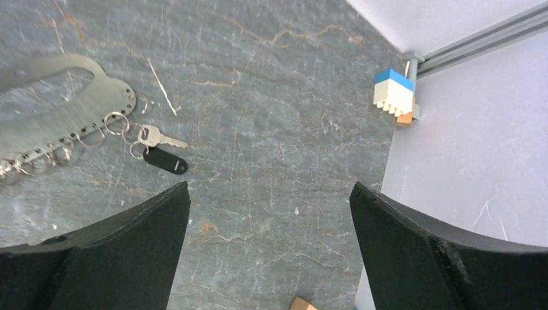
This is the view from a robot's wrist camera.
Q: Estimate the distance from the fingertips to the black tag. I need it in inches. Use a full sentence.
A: Measured from the fingertips, the black tag is 7.6 inches away.
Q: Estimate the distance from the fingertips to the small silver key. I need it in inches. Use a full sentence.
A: Measured from the fingertips, the small silver key is 7.9 inches away.
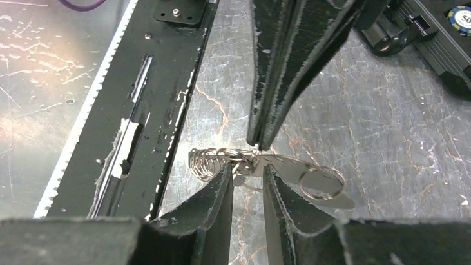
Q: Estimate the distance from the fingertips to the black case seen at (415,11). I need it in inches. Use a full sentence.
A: Measured from the fingertips, the black case is 12.7 inches away.
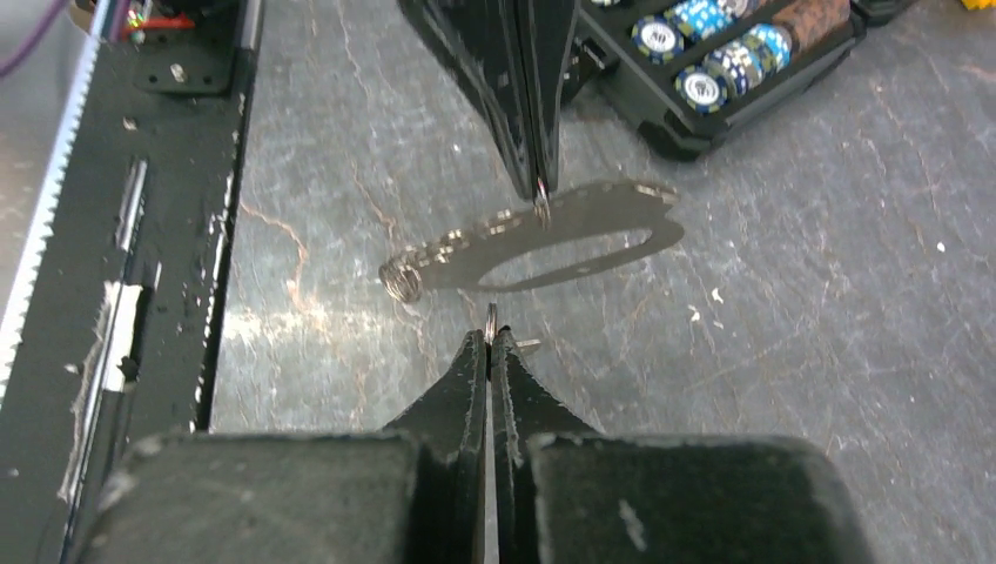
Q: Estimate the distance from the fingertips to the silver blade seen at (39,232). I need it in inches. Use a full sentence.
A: Measured from the fingertips, the silver blade seen at (39,232) is 14.6 inches away.
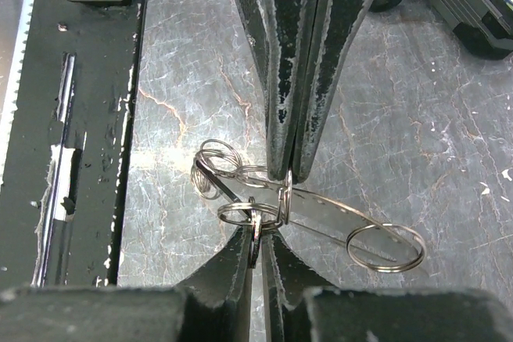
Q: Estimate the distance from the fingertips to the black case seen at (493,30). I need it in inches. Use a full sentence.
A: Measured from the fingertips, the black case is 10.9 inches away.
